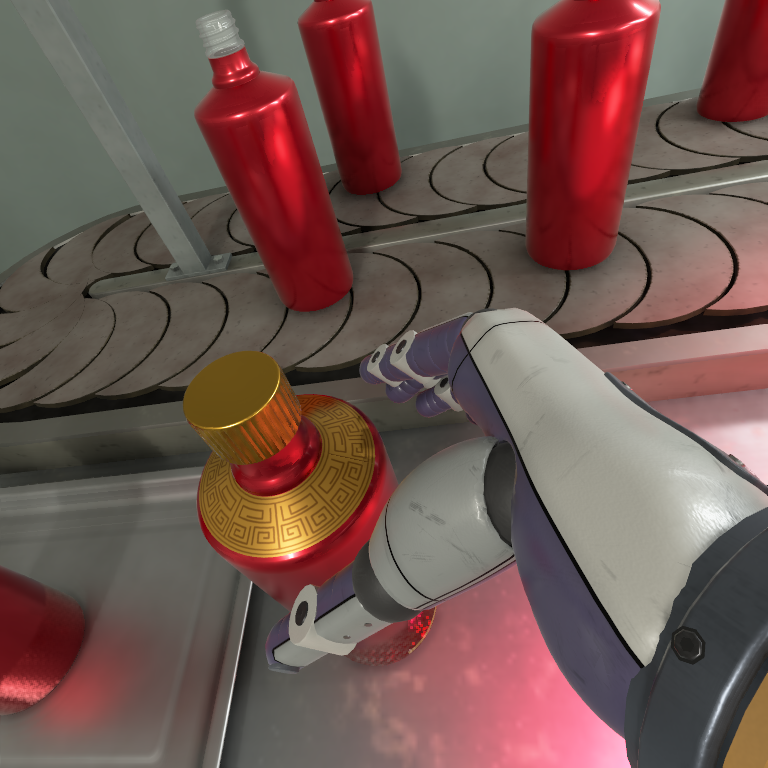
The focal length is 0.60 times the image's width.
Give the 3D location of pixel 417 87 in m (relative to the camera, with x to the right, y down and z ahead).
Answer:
(0.059, -0.520, 0.824)

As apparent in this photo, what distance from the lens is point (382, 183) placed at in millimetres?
605

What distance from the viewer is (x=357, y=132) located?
21.83 inches

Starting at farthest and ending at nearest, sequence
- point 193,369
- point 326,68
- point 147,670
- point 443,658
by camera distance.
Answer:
point 326,68
point 193,369
point 147,670
point 443,658

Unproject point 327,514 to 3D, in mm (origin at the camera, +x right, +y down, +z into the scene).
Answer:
(-21, 49, 175)

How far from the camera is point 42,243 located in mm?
1066

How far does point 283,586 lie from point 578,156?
36.2 centimetres

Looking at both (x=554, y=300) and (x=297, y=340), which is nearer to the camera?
(x=554, y=300)

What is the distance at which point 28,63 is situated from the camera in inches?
31.50

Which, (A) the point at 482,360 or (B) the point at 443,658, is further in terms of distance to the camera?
(B) the point at 443,658

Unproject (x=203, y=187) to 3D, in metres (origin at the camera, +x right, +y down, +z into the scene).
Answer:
(-0.370, -0.403, 0.964)

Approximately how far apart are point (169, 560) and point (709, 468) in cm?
41.2

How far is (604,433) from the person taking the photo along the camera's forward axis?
8.3cm

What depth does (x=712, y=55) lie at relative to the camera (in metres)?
0.533

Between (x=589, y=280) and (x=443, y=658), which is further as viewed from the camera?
(x=589, y=280)

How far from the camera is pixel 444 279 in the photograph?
1.550 ft

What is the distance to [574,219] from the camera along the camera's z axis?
39.9cm

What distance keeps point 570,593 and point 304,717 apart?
303mm

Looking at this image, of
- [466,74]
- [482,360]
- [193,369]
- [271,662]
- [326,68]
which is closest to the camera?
[482,360]

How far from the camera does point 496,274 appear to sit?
0.460 meters

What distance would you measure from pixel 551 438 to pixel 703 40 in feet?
3.338

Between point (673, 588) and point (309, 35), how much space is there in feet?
1.942

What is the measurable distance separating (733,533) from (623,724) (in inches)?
1.25
